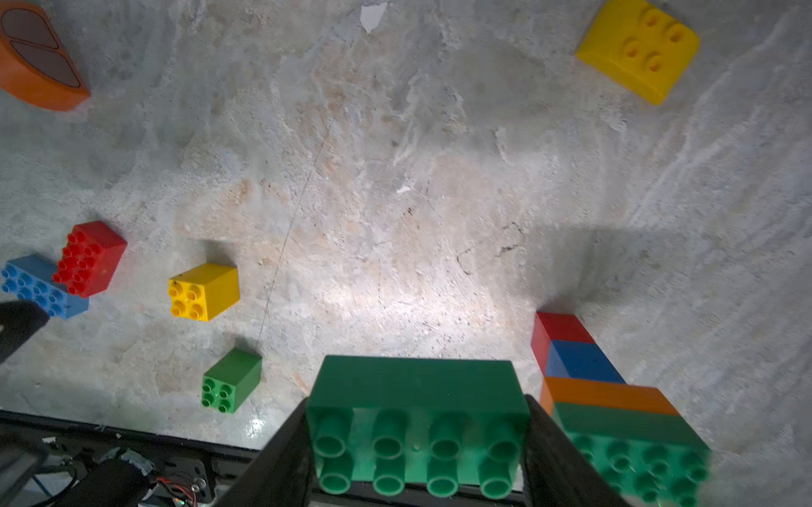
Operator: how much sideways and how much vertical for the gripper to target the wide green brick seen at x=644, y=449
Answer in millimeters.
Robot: Right 106mm, down 48mm.
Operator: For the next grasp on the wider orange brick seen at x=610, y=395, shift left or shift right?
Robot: Right.
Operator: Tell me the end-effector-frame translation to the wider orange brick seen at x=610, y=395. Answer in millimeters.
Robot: Right 108mm, down 50mm, forward 47mm.
